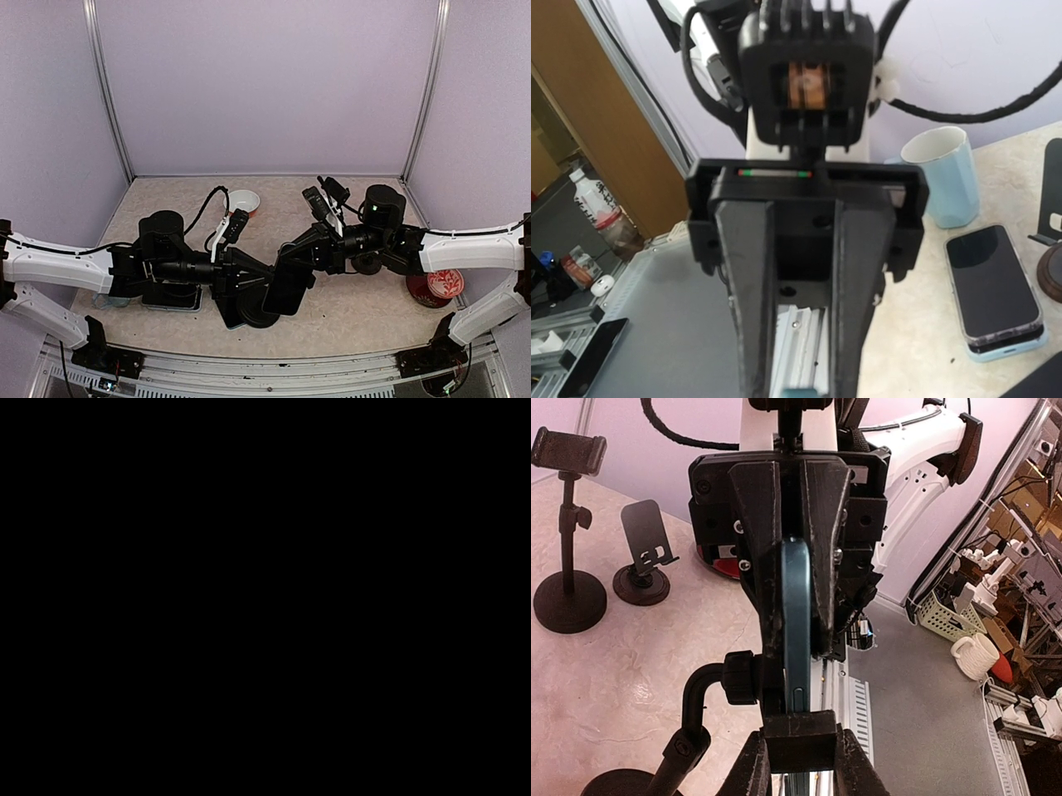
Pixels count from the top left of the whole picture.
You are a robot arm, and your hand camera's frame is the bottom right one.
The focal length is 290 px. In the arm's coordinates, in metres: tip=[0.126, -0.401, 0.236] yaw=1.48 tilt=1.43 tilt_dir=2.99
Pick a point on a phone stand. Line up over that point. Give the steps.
Phone stand: at (697, 710)
Spot straight below the gripper: (800, 742)
Gap right in the picture: about -0.036 m
Gap up in the picture: about 0.029 m
Picture right, in the arm's axes = (cos(yaw), sin(yaw)) = (cos(1.48), sin(1.48)) = (0.091, 0.996)
Picture up, in the arm's axes = (-sin(yaw), cos(yaw)) = (-0.996, 0.091)
Move = gap right * picture right + gap up * picture up = -0.036 * (0.091, 0.996) + 0.029 * (-0.996, 0.091) = (-0.032, -0.033) m
Goal = tip + move = (0.126, -0.401) + (-0.032, -0.033) = (0.094, -0.434) m
Length of the move = sqrt((-0.032)^2 + (-0.033)^2) = 0.046 m
Already lined up (within 0.02 m)? 0.046 >= 0.02, so no
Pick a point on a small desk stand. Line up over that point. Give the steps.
Small desk stand: at (644, 539)
Spot straight below the gripper: (800, 742)
Gap right in the picture: about -0.173 m
Gap up in the picture: about 0.293 m
Picture right, in the arm's axes = (cos(yaw), sin(yaw)) = (cos(1.48), sin(1.48)) = (0.091, 0.996)
Picture up, in the arm's axes = (-sin(yaw), cos(yaw)) = (-0.996, 0.091)
Move = gap right * picture right + gap up * picture up = -0.173 * (0.091, 0.996) + 0.293 * (-0.996, 0.091) = (-0.308, -0.146) m
Goal = tip + move = (0.126, -0.401) + (-0.308, -0.146) = (-0.182, -0.547) m
Length of the move = sqrt((-0.308)^2 + (-0.146)^2) = 0.341 m
Already lined up (within 0.02 m)? 0.341 >= 0.02, so no
